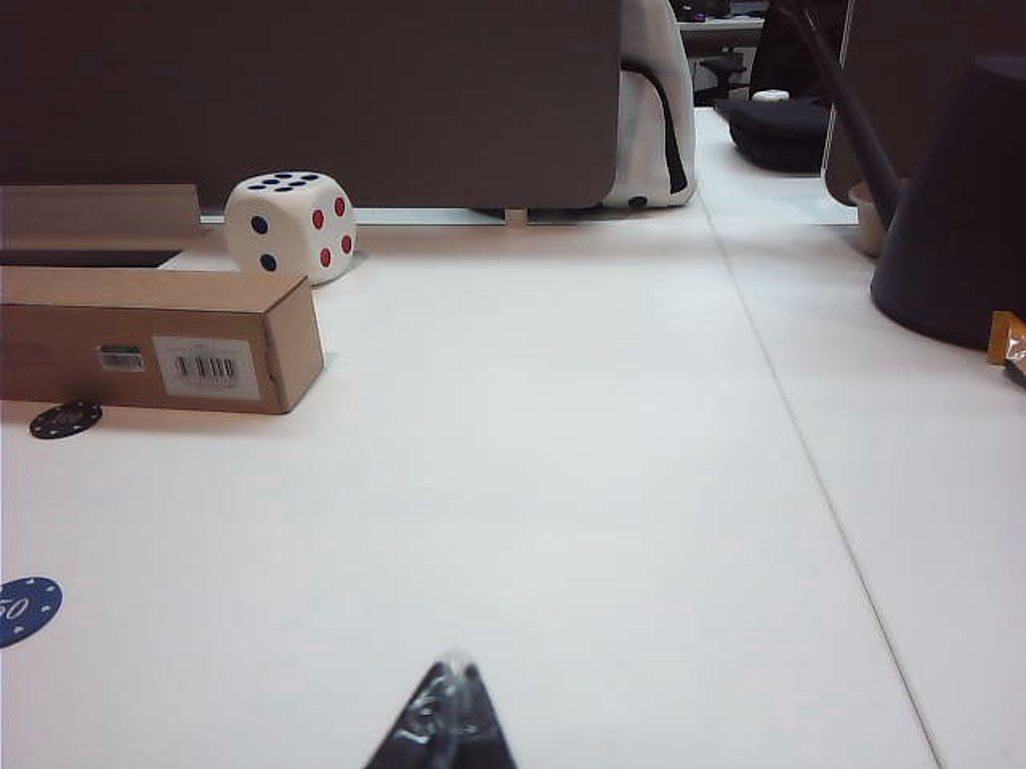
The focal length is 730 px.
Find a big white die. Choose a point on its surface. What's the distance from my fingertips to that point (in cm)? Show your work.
Where the fingertips would meet: at (454, 666), depth ≈ 9.6 cm
Big white die: at (290, 223), depth ≈ 58.9 cm
Ahead = object depth - fingertip depth = 58.9 - 9.6 = 49.3 cm
Right of the fingertips ≈ -17.7 cm
Down from the fingertips ≈ -16.5 cm
Straight-line distance = sqrt(ahead^2 + right^2 + down^2) = sqrt(49.3^2 + (-17.7)^2 + (-16.5)^2) = 54.9 cm
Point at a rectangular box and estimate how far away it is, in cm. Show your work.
Pixel: (113, 337)
Opposite edges: (158, 406), (163, 271)
Apparent size = sqrt((163 - 158)^2 + (406 - 271)^2) = 135 px
Real size ≈ 8.7 cm
Distance from the camera = focal length * real size / apparent size = 730 * 8.7 / 135 = 47.0 cm
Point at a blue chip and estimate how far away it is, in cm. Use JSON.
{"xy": [29, 601], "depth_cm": 31.0}
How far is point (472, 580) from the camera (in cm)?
31.7
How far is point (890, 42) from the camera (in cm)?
60.7
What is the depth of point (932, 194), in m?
0.497
